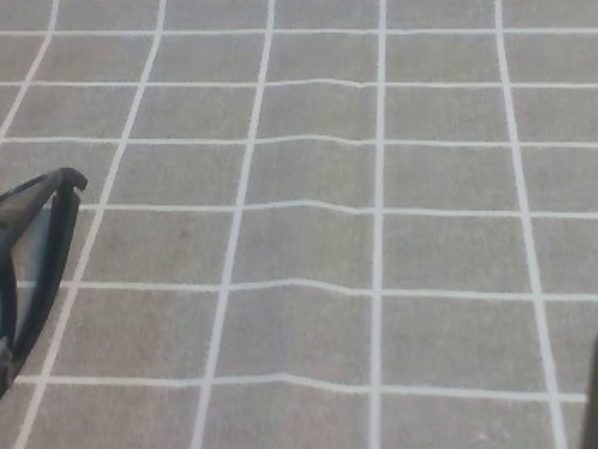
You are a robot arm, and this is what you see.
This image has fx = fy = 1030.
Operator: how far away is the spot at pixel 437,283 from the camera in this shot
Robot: around 328mm
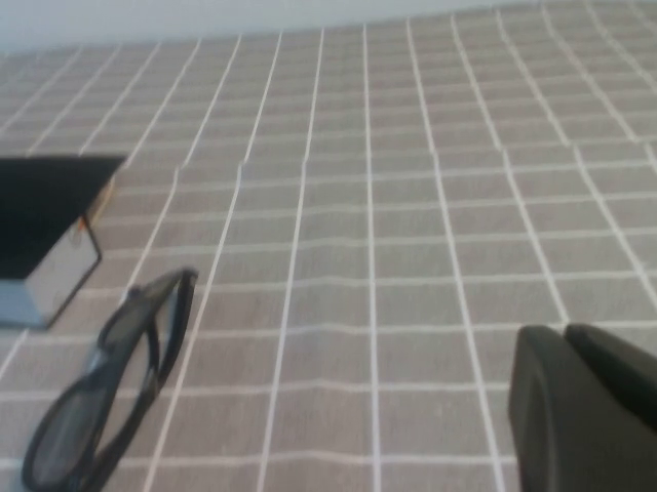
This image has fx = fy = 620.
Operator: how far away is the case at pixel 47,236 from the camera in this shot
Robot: around 350mm
